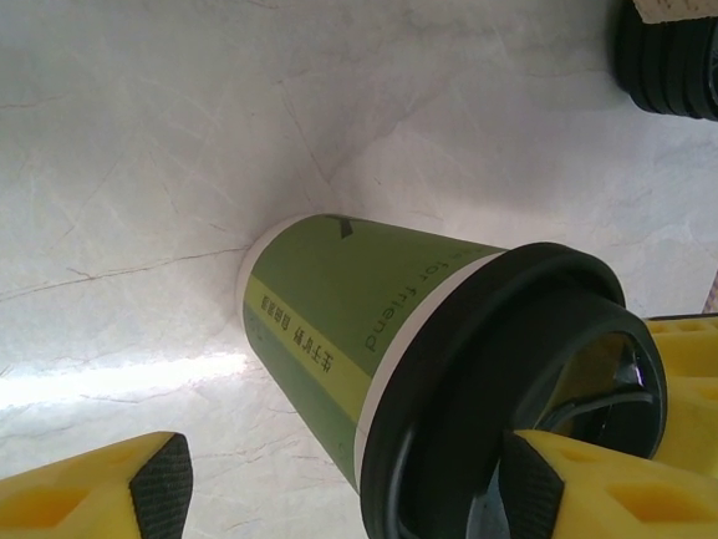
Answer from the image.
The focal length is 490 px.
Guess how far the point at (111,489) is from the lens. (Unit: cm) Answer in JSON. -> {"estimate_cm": 6.6}
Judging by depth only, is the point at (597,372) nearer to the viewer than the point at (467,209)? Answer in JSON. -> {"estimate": true}
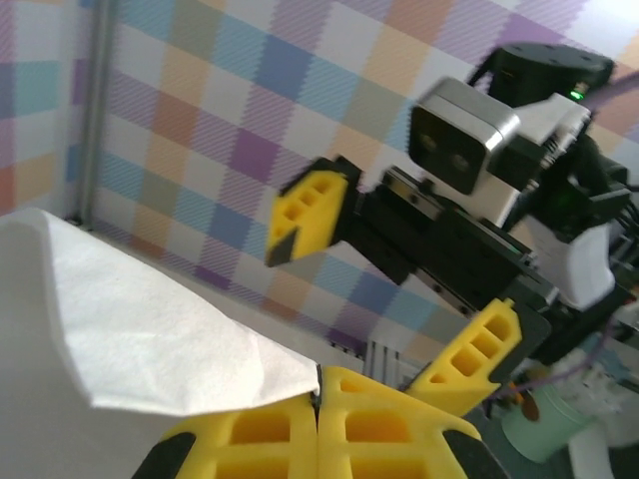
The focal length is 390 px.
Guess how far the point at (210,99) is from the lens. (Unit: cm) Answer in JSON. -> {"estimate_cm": 75.7}
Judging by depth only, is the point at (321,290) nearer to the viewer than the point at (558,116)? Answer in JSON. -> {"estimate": false}
